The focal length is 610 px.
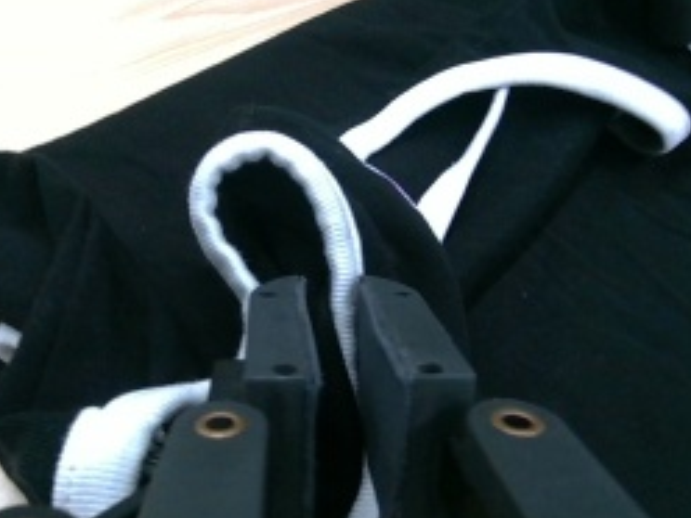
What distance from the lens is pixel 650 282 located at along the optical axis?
0.201 meters

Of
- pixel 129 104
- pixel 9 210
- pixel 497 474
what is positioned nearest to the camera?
pixel 497 474

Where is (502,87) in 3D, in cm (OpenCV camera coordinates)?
(5.2, -5.8, 21.4)

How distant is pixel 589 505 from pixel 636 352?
135mm

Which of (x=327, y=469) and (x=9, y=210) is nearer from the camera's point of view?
(x=327, y=469)

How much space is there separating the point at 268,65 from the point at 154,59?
45 mm

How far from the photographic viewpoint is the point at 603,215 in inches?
8.63

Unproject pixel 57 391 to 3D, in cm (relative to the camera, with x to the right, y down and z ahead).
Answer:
(-5.8, 2.6, 11.4)

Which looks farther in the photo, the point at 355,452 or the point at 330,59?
the point at 330,59

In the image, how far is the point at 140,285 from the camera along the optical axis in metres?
0.153

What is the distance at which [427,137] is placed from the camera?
0.213 meters

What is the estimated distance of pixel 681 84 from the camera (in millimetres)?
237

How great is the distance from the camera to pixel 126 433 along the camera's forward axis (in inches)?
3.19

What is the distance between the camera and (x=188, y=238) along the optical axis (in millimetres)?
167

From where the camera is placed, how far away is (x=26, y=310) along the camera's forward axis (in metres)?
0.125

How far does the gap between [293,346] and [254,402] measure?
0.035 ft

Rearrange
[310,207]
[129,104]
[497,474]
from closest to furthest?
[497,474]
[310,207]
[129,104]

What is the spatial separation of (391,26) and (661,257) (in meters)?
0.144

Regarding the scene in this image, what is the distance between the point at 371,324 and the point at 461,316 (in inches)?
2.21

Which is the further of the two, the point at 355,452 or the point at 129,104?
the point at 129,104

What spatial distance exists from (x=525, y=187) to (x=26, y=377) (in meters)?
0.161

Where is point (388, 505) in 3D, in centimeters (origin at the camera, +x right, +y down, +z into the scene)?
(0.6, 3.3, 8.1)

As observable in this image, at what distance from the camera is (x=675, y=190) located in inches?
9.22
